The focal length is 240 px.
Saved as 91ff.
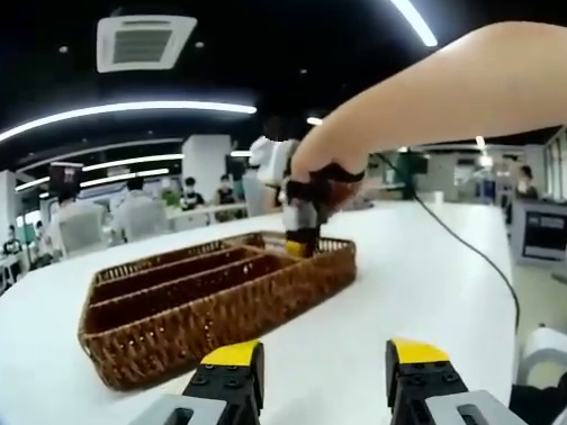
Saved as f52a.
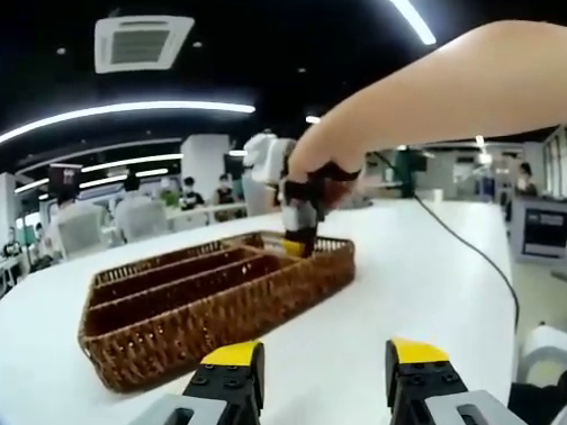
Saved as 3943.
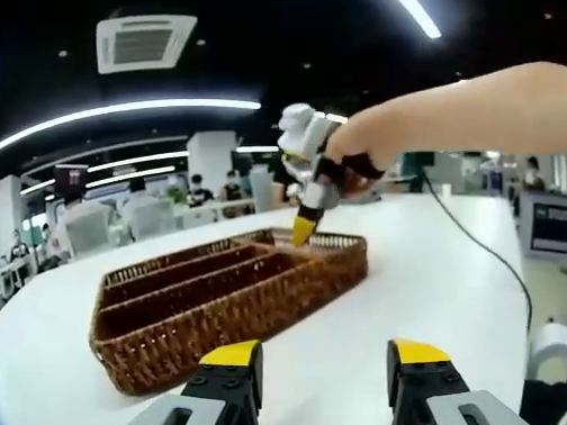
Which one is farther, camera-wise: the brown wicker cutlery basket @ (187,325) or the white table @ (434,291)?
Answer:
the white table
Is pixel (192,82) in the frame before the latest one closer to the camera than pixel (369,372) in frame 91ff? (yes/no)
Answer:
no
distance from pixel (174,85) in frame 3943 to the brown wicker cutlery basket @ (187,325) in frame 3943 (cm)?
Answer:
approx. 332.6 cm
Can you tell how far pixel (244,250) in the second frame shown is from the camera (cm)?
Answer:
approx. 36.9 cm
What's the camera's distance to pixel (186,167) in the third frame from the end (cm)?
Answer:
approx. 420.7 cm
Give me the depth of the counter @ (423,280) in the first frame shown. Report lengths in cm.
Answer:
approx. 26.8 cm
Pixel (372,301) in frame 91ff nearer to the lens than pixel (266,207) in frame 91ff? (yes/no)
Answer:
yes
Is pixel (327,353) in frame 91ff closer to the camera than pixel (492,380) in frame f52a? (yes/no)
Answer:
no
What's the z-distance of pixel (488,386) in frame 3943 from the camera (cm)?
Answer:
approx. 7.6 cm
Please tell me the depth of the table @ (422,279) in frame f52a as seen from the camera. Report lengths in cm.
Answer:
approx. 27.1 cm
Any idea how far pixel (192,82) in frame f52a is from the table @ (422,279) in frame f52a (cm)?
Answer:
approx. 332.6 cm
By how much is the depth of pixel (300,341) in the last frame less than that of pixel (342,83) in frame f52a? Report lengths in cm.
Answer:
306.4 cm
